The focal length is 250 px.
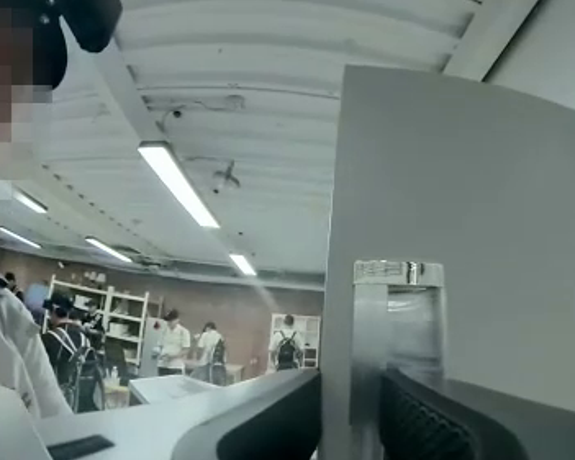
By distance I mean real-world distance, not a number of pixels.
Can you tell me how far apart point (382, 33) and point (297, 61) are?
1.493 feet

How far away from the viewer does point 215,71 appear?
4.373ft

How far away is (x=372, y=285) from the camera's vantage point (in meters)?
0.105

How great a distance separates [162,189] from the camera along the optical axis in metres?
2.739

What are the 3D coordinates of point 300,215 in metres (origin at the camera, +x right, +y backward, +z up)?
(0.147, -2.903, 0.171)

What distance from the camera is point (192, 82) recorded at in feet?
4.672

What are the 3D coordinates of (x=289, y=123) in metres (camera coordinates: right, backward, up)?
(-0.009, -1.633, 0.712)

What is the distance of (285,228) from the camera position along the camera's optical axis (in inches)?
131.17

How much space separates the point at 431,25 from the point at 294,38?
65.4cm

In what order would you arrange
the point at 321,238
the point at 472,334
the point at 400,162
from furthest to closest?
the point at 321,238, the point at 400,162, the point at 472,334

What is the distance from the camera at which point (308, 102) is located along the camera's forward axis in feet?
4.732

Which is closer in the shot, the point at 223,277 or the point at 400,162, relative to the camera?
the point at 400,162

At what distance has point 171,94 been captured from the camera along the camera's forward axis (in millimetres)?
1517

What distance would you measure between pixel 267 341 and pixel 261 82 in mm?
4719

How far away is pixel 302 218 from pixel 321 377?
2.884 m

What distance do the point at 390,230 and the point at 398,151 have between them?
0.152ft

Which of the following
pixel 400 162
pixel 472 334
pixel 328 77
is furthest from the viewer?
pixel 328 77

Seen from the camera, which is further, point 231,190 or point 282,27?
point 231,190

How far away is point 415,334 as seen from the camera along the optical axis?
0.305 ft

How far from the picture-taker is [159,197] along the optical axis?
9.596ft

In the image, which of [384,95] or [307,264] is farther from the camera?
[307,264]

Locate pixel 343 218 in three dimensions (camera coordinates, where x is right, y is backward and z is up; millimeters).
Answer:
(27, -119, 6)

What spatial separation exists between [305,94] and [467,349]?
156.1cm
